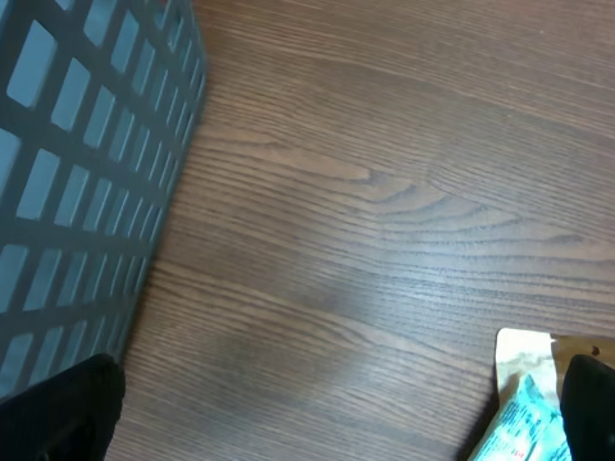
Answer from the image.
Input: What distance separates the point at (595,346) from the camera in centimeters?
Output: 32.4 cm.
Input: Checking: how far is the point at (391,405) from the point at (376,393) in centimeters?
Output: 1.5 cm.
Input: distance from camera to the point at (391,405) in centimeters?
Output: 32.5 cm.
Input: What distance separates the point at (236,430) from the camera in centimeters?
Output: 32.8 cm.
Input: Given the point at (228,165) and the point at (53,245), return the one farther from the camera.
Output: The point at (228,165).
Input: Distance of the point at (595,346) relative to the point at (464,383) in centimeters?
Output: 11.4 cm.
Input: How far from the camera would you say the point at (464,383) is in centimeters?
Output: 32.5 cm.
Input: please estimate depth for the point at (376,393)
I need it in centimeters.
Output: 32.7 cm.
